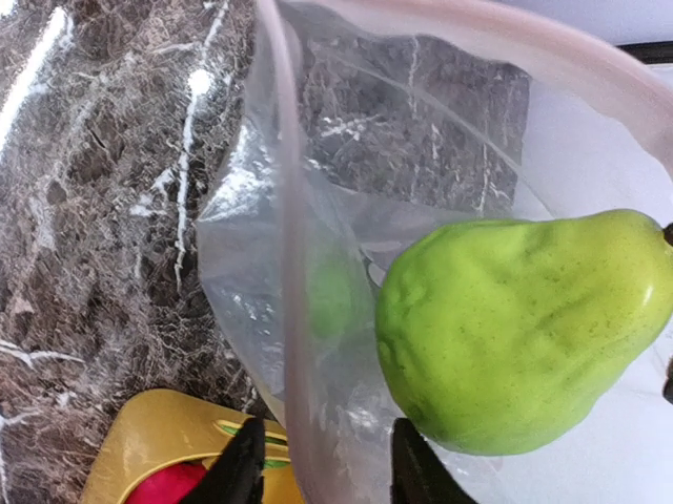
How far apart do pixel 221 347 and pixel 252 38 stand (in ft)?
0.875

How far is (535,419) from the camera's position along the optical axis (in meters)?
0.076

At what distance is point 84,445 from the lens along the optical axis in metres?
0.223

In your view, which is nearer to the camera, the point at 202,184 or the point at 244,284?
the point at 202,184

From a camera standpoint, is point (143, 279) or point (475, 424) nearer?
point (475, 424)

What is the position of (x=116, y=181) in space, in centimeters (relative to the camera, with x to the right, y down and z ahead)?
(-15.2, -5.2, 22.6)

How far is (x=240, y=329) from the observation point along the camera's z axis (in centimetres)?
29.4

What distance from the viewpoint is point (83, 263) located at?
0.219 metres

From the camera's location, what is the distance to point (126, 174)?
230mm

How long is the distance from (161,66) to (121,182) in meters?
0.094

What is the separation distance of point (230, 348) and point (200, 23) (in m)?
0.275

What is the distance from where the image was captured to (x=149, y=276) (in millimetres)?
250

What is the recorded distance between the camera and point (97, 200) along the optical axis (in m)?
0.220

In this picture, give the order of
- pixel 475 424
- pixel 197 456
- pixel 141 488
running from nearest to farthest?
pixel 475 424, pixel 197 456, pixel 141 488

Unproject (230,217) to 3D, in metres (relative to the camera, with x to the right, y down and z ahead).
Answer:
(-0.077, -0.028, 0.282)

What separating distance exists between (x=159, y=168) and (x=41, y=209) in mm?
94

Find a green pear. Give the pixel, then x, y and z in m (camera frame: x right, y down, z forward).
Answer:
[515, 336], at (0.047, 0.021, 0.080)

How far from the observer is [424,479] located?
0.062 m
